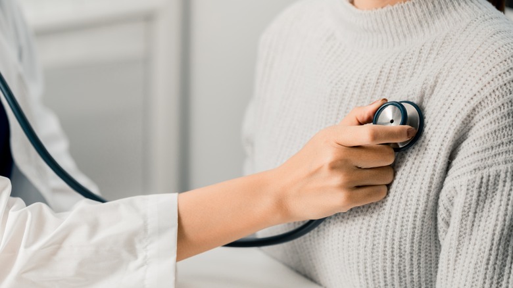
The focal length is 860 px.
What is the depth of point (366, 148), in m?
0.84
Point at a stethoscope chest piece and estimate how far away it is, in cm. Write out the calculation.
Location: (400, 118)
Edges: (383, 104), (419, 136)
Apparent span = sqrt((419 - 383)^2 + (136 - 104)^2) = 48 px
True span ≈ 4.8 cm
Depth = focal length * true span / apparent span = 860 * 4.8 / 48 = 86.0 cm
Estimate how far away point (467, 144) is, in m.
0.82
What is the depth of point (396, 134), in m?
0.83
